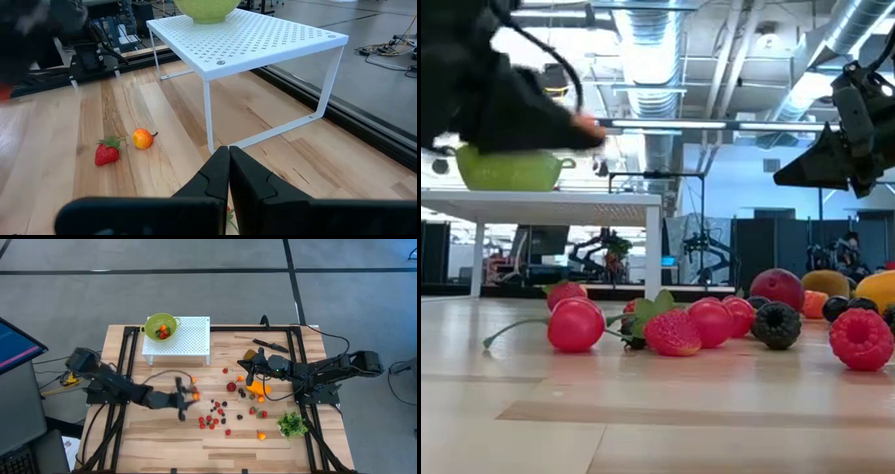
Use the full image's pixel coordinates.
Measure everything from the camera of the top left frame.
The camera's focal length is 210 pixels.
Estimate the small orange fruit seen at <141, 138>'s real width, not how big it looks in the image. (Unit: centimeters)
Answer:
3.2
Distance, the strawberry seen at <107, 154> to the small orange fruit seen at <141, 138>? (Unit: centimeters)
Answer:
5.2
